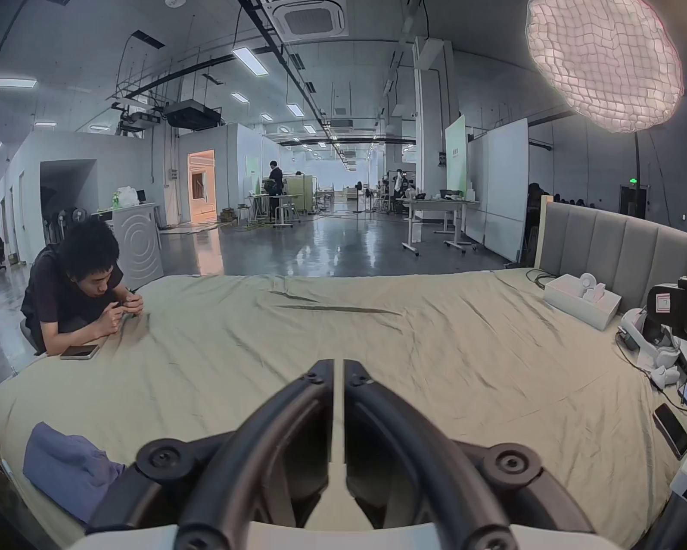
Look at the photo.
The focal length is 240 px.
> How far into the scene is the spot at [279, 376], counting from the camera?
approximately 0.47 m
> How far into the scene is the spot at [492, 150], counting from the camera?
approximately 2.80 m
> How far into the scene is the spot at [228, 319], counting from the camera?
approximately 0.68 m
> How far into the scene is the spot at [261, 351], counting from the camera?
approximately 0.54 m
> How far into the scene is the spot at [201, 114], counting from the camera?
approximately 4.85 m
